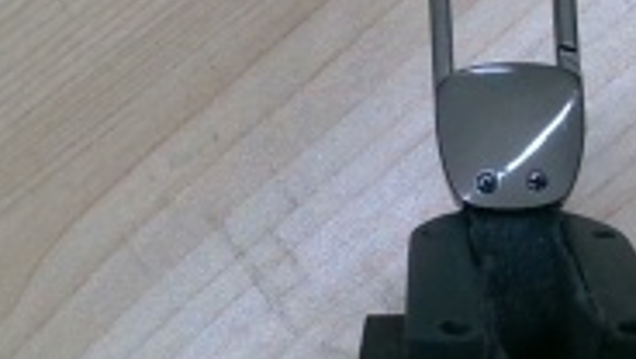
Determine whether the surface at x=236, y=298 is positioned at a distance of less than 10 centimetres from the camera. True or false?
false
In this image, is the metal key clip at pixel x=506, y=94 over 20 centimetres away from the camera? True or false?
false
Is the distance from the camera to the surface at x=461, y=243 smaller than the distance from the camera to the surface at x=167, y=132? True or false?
true
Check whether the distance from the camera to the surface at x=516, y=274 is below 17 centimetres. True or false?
true
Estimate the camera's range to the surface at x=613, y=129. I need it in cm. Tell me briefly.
14.7 centimetres.
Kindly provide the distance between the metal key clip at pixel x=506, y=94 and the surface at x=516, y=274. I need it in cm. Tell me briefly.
About 2.3 centimetres, straight-line.
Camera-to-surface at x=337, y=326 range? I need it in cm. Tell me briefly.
15.6 centimetres from the camera.
